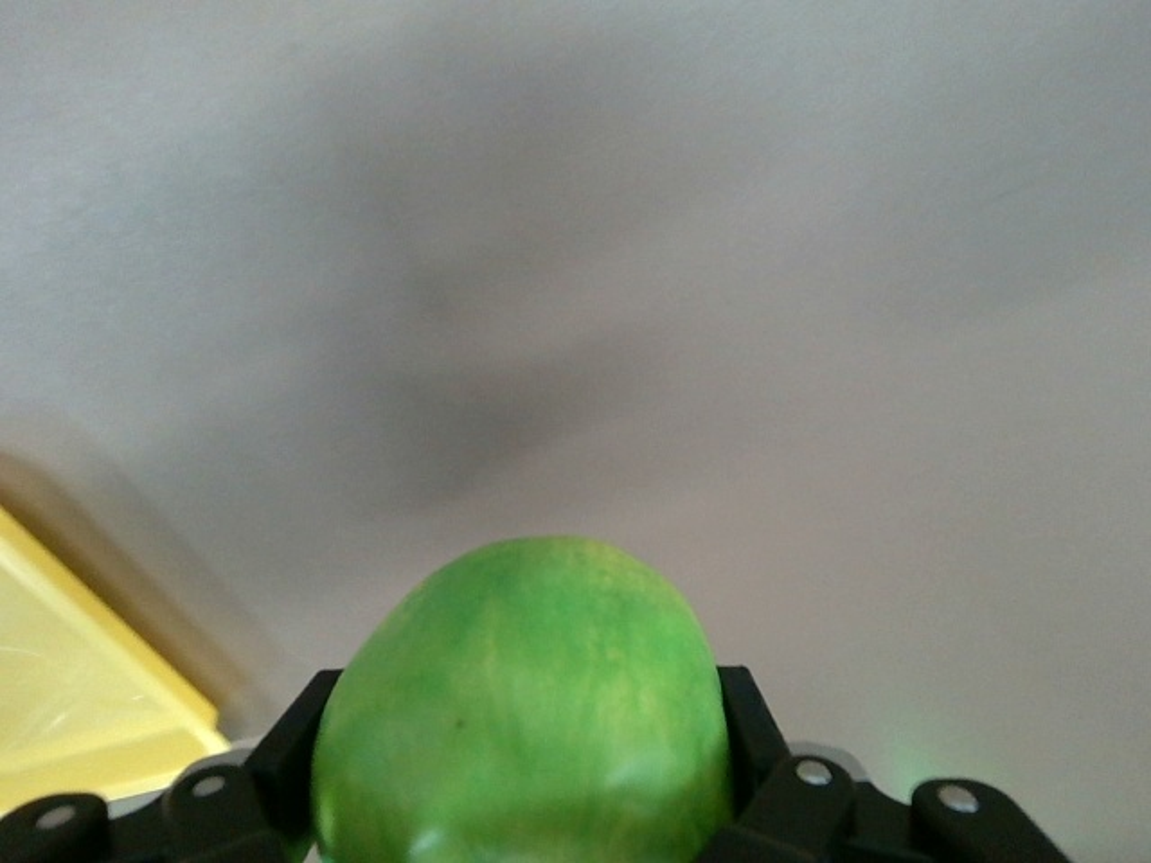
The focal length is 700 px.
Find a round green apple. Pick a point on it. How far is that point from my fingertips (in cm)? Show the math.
Where the fingertips would meet: at (533, 687), depth ≈ 16.4 cm
Round green apple: at (529, 714), depth ≈ 11.0 cm
Ahead = object depth - fingertip depth = 11.0 - 16.4 = -5.4 cm
Right of the fingertips ≈ 0.3 cm
Down from the fingertips ≈ -1.5 cm
Total distance = sqrt(ahead^2 + right^2 + down^2) = sqrt((-5.4)^2 + 0.3^2 + (-1.5)^2) = 5.6 cm
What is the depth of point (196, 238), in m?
0.298
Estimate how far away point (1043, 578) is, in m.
0.397
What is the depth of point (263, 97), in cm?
26.7
